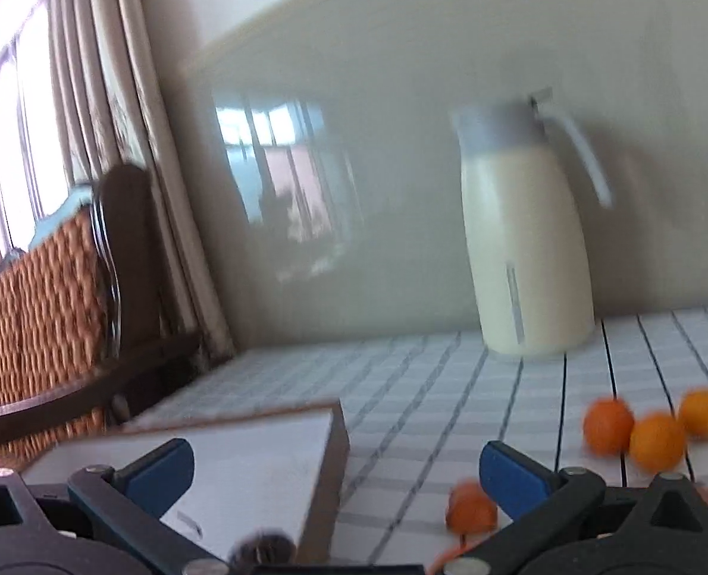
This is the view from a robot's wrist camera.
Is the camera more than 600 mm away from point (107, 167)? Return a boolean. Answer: true
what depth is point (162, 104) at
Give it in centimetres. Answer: Around 74 cm.
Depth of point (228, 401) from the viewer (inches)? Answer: It's about 21 in away.
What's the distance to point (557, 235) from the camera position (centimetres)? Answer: I'd estimate 41 cm.
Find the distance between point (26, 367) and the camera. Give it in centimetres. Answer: It's 86 cm away.
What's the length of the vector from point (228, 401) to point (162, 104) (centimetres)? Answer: About 58 cm, straight-line.
